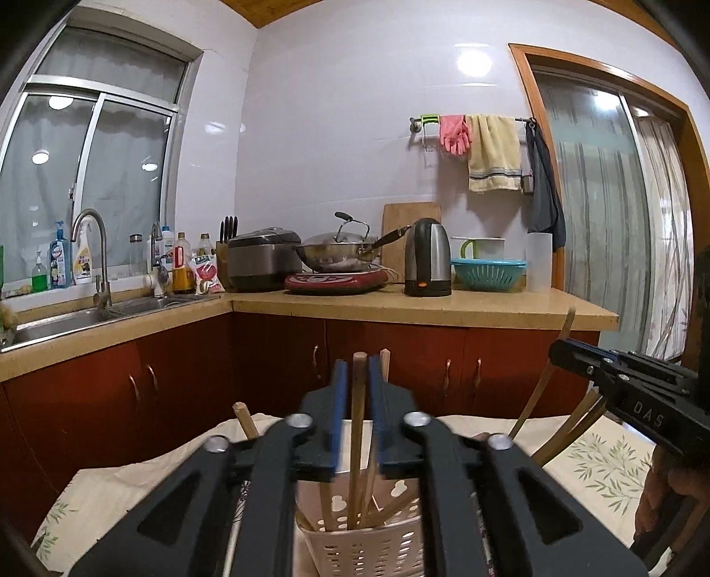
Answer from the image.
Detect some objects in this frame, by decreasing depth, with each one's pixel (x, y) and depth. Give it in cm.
- wooden cutting board: [395, 216]; 113.9 cm
- metal faucet: [163, 277]; 95.3 cm
- rice cooker: [262, 260]; 94.8 cm
- pink rubber glove: [455, 138]; 90.4 cm
- metal wok: [338, 251]; 89.5 cm
- yellow towel: [494, 159]; 87.0 cm
- red induction cooker: [359, 282]; 84.9 cm
- teal plastic basket: [484, 275]; 82.2 cm
- electric kettle: [427, 266]; 74.7 cm

